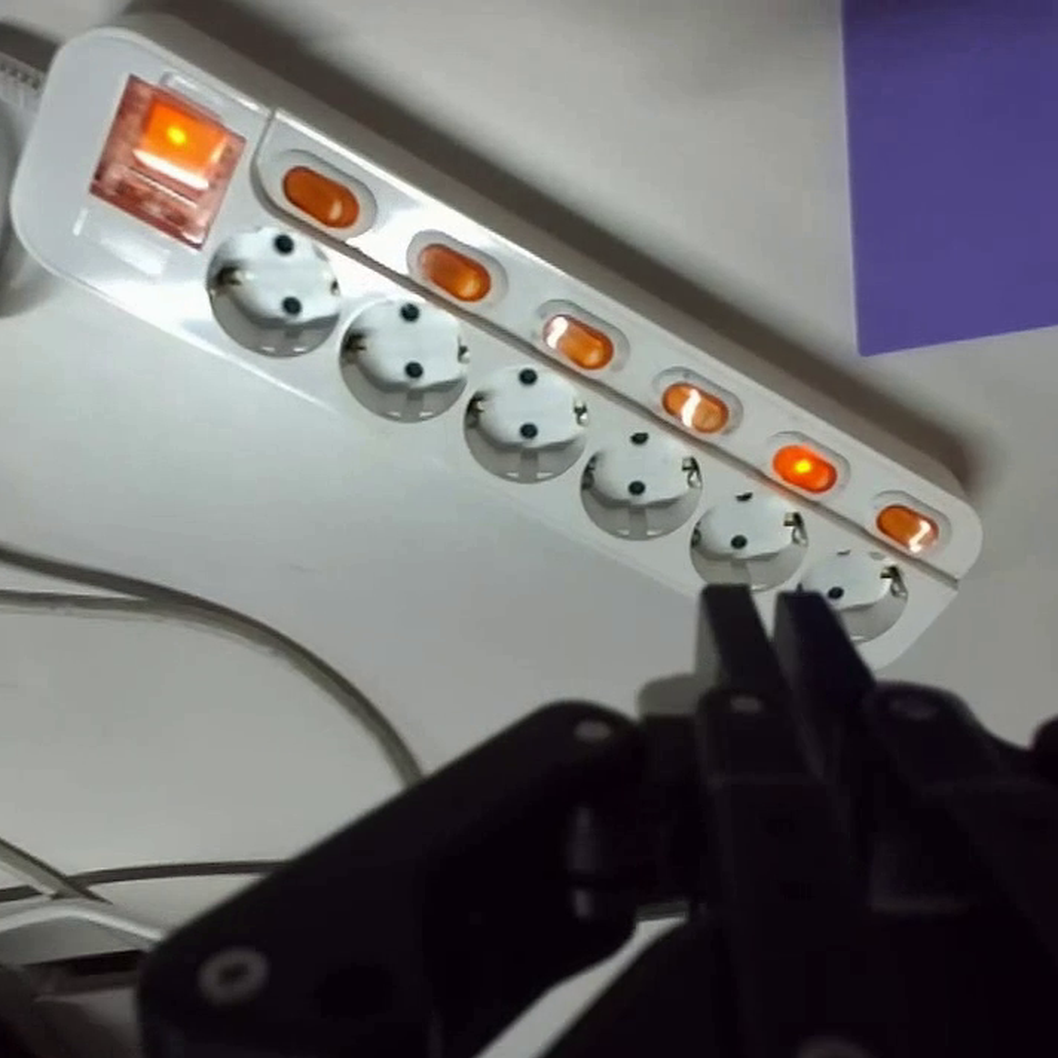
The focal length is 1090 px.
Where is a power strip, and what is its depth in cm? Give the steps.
Location: (238, 213)
Edge pixels: (40, 105), (949, 601)
Size in pixels = √((949 − 40)² + (601 − 105)²) = 1036 px
Physical size ≈ 31.2 cm
Depth = focal length × physical size / size in pixels = 1090 × 31.2 / 1036 = 32.8 cm
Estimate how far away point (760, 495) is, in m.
0.36
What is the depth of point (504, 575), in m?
0.41
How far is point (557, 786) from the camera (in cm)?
11.1
